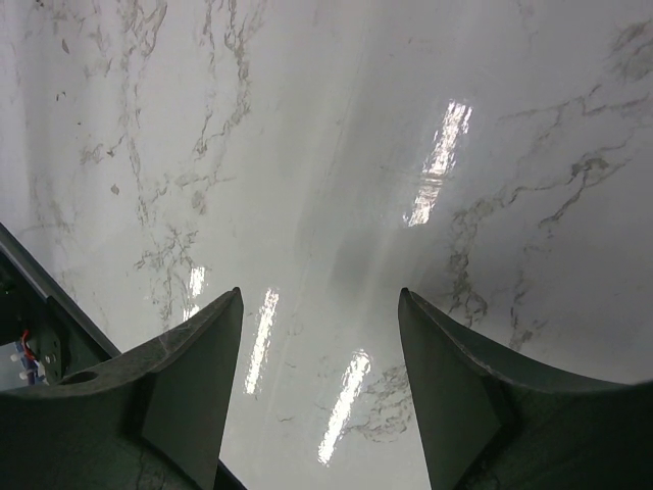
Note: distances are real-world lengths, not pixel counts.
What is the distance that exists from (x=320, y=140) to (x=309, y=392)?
12.3cm

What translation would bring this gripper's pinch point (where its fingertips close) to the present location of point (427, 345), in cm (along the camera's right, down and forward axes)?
(3.1, 0.7, -3.7)

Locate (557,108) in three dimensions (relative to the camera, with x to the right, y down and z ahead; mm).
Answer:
(67, -39, 113)

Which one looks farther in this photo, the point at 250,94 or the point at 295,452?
the point at 295,452

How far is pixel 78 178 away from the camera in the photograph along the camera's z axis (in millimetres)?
305

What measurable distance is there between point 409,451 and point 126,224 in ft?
0.749

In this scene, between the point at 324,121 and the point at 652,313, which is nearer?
the point at 652,313

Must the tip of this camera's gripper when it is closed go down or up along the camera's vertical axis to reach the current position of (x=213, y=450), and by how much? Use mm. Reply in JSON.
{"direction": "down", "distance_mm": 37}

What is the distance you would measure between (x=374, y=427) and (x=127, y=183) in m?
0.214

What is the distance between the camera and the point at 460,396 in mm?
85

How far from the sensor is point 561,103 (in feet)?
0.369

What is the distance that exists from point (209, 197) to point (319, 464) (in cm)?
15.4

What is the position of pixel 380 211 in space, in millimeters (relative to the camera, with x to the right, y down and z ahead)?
(22, -13, 155)

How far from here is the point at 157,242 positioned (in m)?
0.256

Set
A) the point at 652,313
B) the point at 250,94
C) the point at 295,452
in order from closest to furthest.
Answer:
the point at 652,313 < the point at 250,94 < the point at 295,452

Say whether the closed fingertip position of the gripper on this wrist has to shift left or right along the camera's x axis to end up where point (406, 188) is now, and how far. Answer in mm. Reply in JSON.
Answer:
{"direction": "right", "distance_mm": 32}

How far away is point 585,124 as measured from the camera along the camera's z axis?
11.0 cm

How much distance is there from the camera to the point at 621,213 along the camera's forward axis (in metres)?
0.110

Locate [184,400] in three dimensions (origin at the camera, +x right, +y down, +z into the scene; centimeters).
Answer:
(-3.1, 3.4, 8.8)

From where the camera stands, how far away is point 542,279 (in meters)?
0.126

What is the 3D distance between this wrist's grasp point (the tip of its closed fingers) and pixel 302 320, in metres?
0.047

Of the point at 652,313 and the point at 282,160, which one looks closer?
the point at 652,313

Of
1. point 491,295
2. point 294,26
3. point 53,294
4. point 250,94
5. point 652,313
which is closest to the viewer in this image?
point 652,313

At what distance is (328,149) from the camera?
163 mm

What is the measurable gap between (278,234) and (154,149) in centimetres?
10.5

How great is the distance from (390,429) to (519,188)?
116mm

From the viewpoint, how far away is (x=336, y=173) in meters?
0.163
